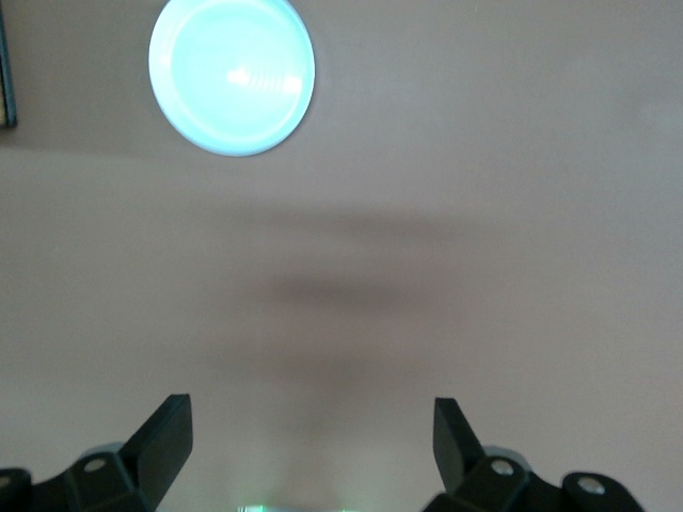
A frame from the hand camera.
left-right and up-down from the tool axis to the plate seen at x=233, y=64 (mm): left 115 and up 246
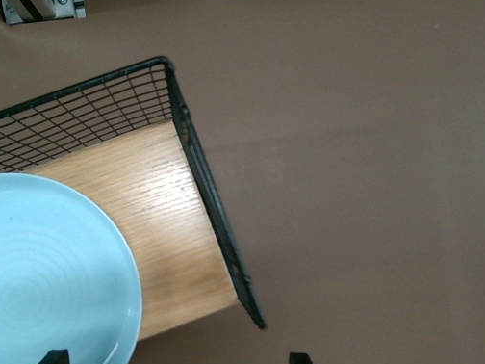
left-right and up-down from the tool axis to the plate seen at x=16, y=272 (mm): left 117 and up 19
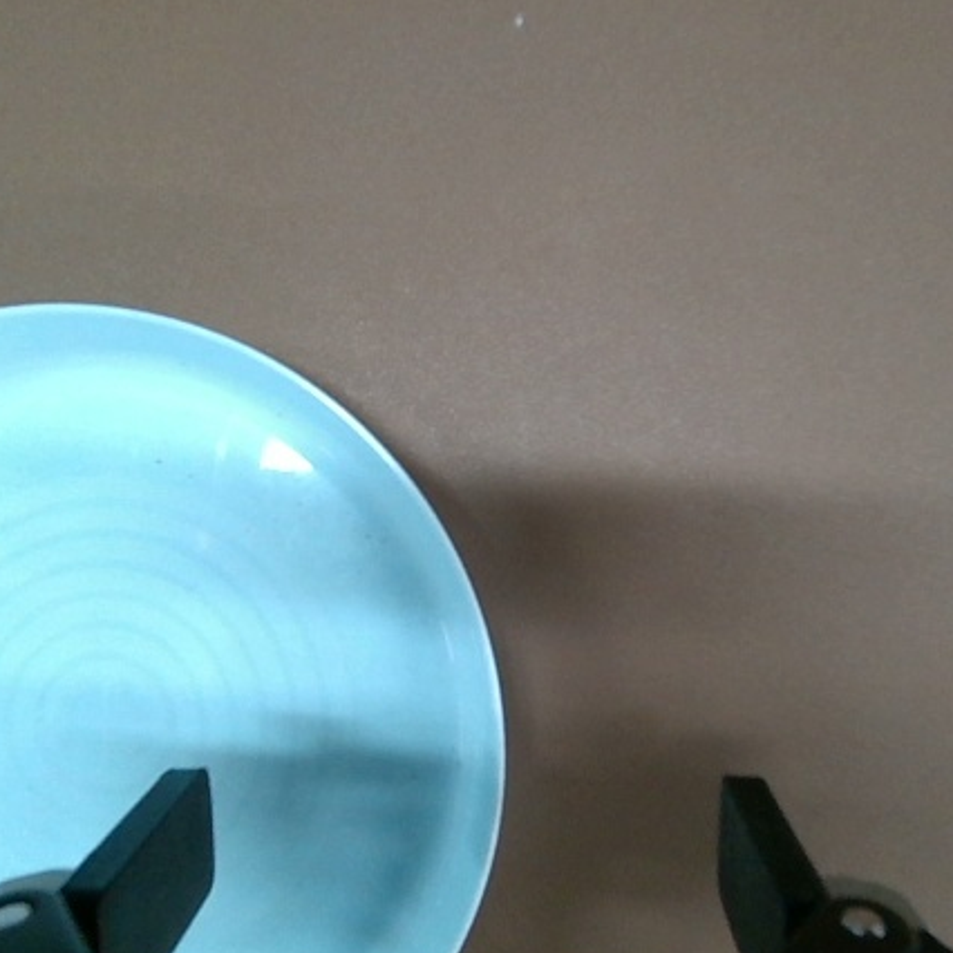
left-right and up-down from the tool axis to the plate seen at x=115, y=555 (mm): left 83 and up 39
